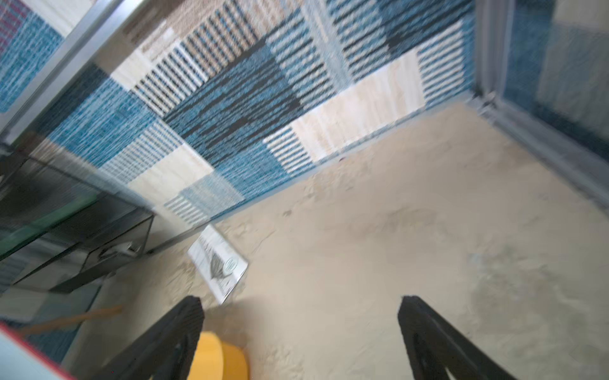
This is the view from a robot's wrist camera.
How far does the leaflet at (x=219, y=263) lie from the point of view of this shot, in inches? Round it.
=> About 18 inches from the camera.
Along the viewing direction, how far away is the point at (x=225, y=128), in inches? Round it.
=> Looks like 18 inches.
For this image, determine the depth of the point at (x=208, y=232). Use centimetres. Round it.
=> I'd say 55 centimetres.
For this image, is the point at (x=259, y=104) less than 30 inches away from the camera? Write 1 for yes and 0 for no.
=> 1
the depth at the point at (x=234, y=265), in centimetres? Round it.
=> 44 centimetres.
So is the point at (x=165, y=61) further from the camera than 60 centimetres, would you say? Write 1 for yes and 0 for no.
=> 0
